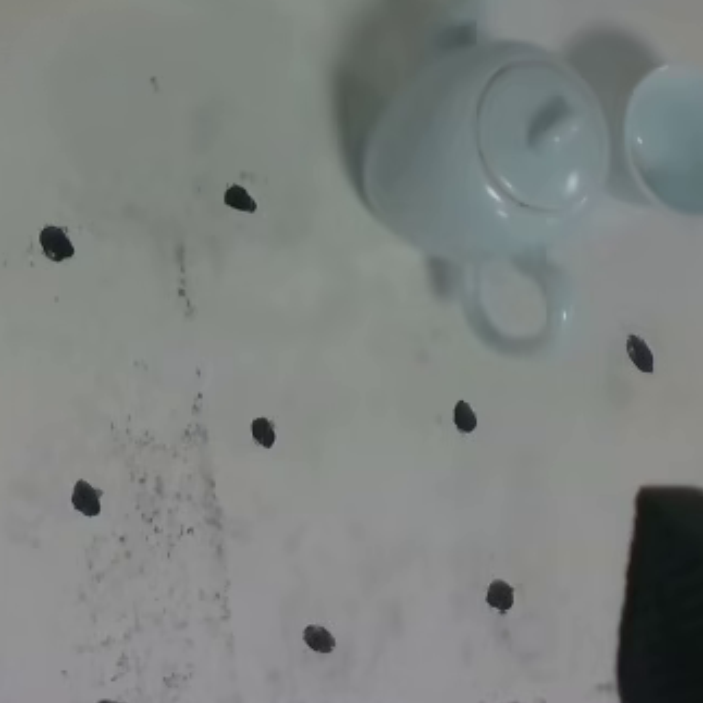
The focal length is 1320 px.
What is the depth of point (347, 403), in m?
0.44
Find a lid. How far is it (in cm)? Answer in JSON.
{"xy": [540, 125], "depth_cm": 39.5}
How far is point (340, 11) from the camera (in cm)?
46.6
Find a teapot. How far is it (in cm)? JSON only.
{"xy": [488, 155], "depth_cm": 39.0}
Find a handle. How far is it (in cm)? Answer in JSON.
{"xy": [551, 277], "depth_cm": 48.6}
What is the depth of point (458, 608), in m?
0.45
